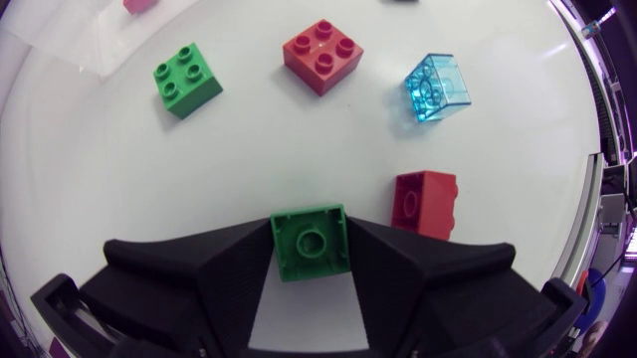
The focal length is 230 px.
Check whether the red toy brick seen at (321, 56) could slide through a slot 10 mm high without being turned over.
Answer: no
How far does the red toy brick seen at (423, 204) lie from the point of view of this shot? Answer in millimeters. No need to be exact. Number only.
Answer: 88
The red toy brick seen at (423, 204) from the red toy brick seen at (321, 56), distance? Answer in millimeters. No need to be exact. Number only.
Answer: 86
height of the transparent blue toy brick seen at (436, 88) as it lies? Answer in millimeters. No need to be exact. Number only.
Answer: 31
